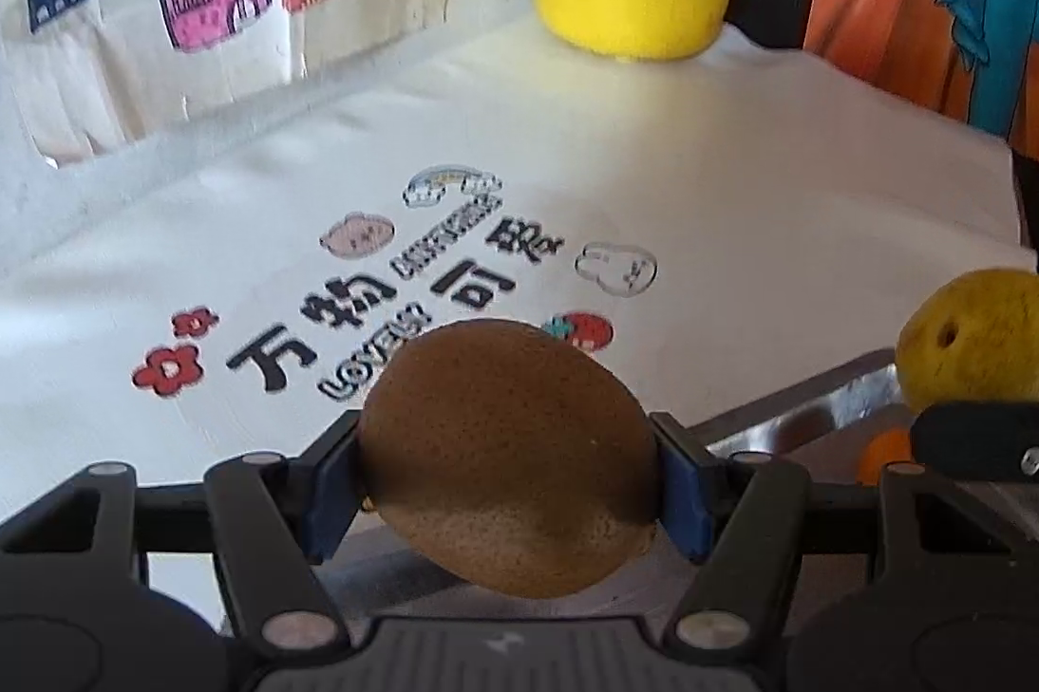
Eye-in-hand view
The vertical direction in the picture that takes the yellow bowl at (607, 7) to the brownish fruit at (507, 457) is down.
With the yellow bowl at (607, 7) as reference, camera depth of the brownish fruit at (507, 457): closer.
